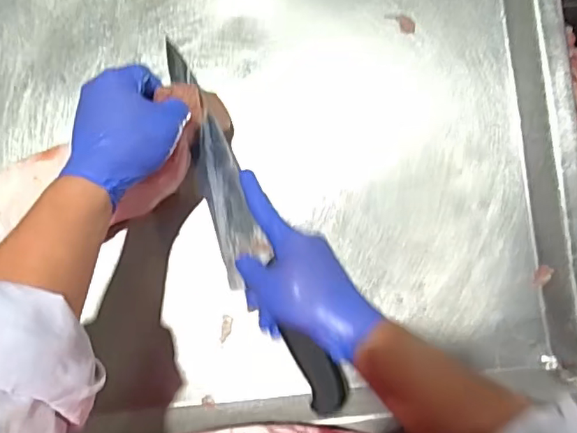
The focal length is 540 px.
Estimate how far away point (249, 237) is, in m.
0.464
